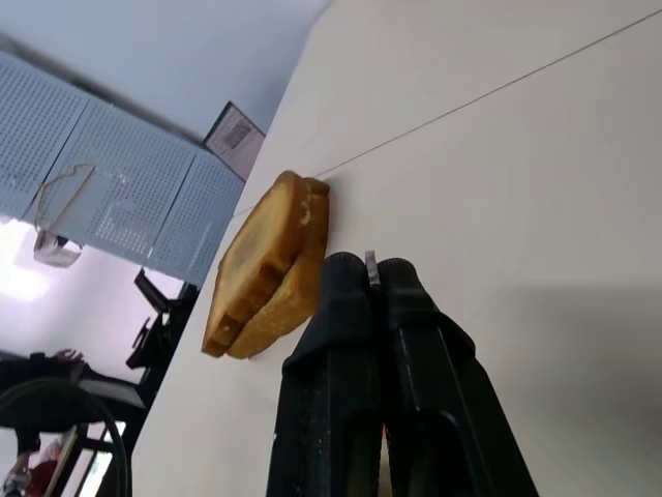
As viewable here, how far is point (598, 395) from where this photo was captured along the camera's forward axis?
3.98 inches

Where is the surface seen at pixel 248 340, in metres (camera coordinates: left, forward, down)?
(0.058, 0.301, 0.067)

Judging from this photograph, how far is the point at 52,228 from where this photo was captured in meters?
1.293

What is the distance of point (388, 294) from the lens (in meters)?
0.080

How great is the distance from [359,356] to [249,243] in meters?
0.267

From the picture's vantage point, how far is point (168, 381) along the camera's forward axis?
55.7 cm

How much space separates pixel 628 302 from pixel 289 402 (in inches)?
3.66

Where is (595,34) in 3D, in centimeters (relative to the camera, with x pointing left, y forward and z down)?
(-10.2, 15.3, -8.2)

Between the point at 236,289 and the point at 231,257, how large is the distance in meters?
0.066

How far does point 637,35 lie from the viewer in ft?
0.447

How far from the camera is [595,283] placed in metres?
0.113

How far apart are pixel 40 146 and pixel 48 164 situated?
0.059 meters

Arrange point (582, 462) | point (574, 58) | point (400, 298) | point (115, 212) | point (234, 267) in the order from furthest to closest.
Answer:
point (115, 212)
point (234, 267)
point (574, 58)
point (582, 462)
point (400, 298)

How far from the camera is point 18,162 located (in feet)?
4.144

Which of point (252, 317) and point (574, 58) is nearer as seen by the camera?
point (574, 58)

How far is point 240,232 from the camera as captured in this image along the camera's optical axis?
371 millimetres

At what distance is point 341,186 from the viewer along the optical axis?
0.310 metres

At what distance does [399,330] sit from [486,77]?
7.11 inches

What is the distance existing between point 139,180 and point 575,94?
57.59 inches

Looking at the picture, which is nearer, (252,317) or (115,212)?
(252,317)

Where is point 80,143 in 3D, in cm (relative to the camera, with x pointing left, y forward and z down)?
(81.6, 133.1, -35.2)

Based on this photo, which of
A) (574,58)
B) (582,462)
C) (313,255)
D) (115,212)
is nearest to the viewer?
(582,462)

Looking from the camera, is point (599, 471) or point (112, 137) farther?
point (112, 137)
